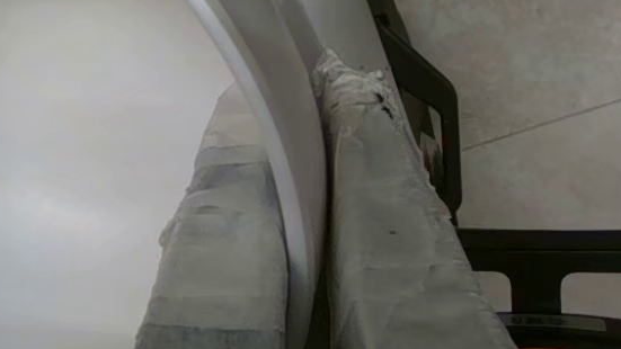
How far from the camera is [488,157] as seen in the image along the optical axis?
3.307 feet

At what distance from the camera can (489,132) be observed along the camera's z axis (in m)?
0.99

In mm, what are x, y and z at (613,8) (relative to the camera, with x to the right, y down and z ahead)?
(361, -201, 897)

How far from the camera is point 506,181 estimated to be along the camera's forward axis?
40.08 inches

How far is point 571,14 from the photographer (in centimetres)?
90.9

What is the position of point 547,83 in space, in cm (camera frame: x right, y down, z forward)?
(29.8, -11.7, 95.1)

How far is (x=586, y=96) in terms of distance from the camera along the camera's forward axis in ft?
3.12

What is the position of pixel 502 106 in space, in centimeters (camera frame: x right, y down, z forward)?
(24.8, -9.0, 97.5)

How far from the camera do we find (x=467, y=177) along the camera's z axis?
1.03m

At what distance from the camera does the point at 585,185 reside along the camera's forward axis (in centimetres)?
100.1

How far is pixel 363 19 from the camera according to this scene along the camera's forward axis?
72.3 centimetres

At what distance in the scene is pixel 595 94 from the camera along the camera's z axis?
94.6 cm
